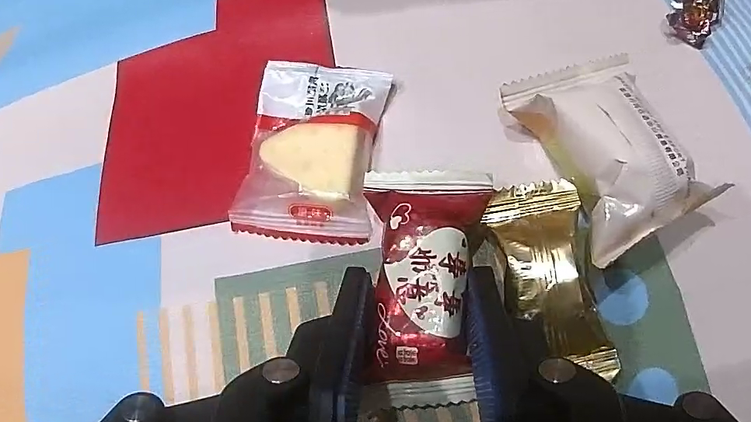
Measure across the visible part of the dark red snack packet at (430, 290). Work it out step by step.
Actual span: about 5.3 cm
Edge pixels: (429, 172), (431, 378)
Span in the image = sqrt((431 - 429)^2 + (378 - 172)^2) = 206 px
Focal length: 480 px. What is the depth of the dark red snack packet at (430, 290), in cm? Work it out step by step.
Depth = focal length * actual span / span in the image = 480 * 5.3 / 206 = 12.3 cm
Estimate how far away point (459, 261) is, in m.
0.12
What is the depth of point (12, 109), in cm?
17.4
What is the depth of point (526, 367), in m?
0.08
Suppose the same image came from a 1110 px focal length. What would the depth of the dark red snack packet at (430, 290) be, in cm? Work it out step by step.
Depth = focal length * actual span / span in the image = 1110 * 5.3 / 206 = 28.6 cm
